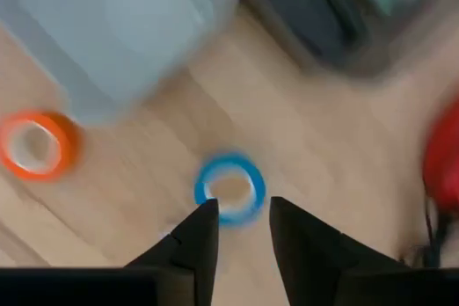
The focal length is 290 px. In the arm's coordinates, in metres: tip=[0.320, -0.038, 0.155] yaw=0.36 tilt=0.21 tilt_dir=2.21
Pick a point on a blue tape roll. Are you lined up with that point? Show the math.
Blue tape roll: pixel (231, 188)
Going straight down, the gripper lands at: (237, 154)
Offset right in the picture ≈ -0.006 m
Offset up in the picture ≈ -0.029 m
Picture right, in the arm's axes = (cos(yaw), sin(yaw)) = (cos(0.36), sin(0.36)) = (0.936, 0.352)
Picture up, in the arm's axes = (-sin(yaw), cos(yaw)) = (-0.352, 0.936)
Move = offset right × picture right + offset up × picture up = -0.006 × (0.936, 0.352) + (-0.029) × (-0.352, 0.936) = (0.005, -0.029) m
Target = tip + move = (0.320, -0.038) + (0.005, -0.029) = (0.325, -0.067) m
Distance to move = √(0.005² + (-0.029)²) = 0.029 m
Lined up (within 0.02 m)? 0.029 ≥ 0.02, so no
